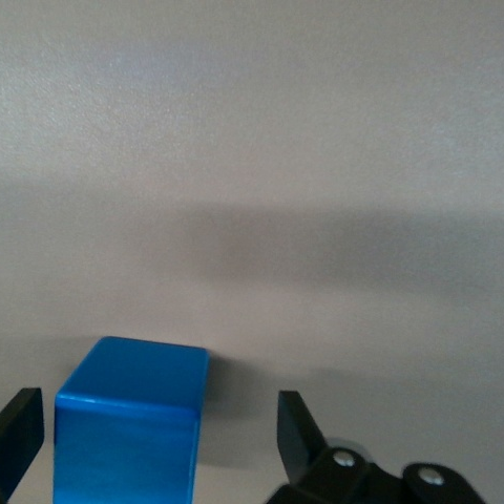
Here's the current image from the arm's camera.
Input: How far does the blue block at (x=129, y=420) sit to either side of the jaws in mm?
Output: 9 millimetres left
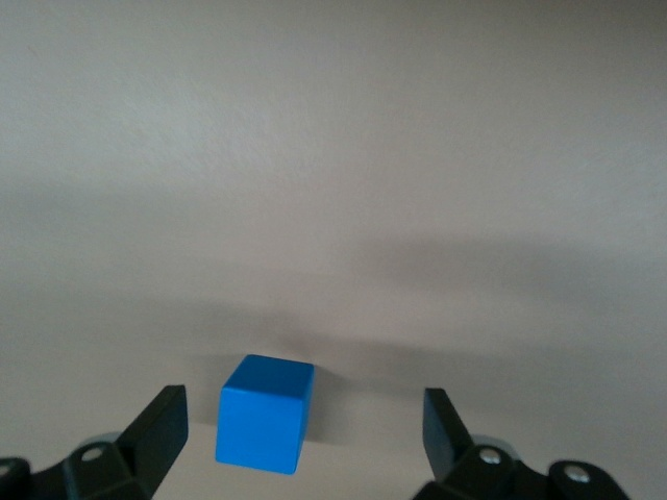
Input: How far does the blue block sit to either side of the jaws in mm?
Output: 29 millimetres left
